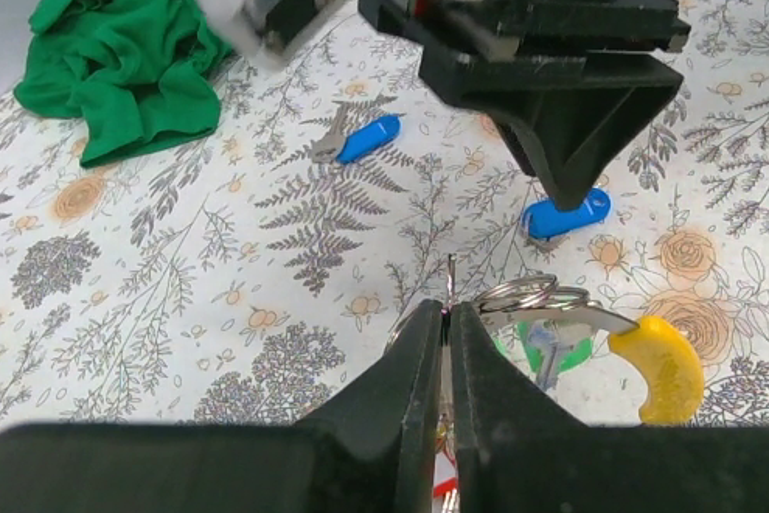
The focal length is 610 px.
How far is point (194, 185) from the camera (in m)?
0.41
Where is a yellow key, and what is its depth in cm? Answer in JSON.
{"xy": [664, 356], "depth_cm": 16.4}
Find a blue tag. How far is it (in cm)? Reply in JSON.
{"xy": [542, 219], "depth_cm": 31.7}
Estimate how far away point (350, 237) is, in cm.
35.3
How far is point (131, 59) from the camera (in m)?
0.44
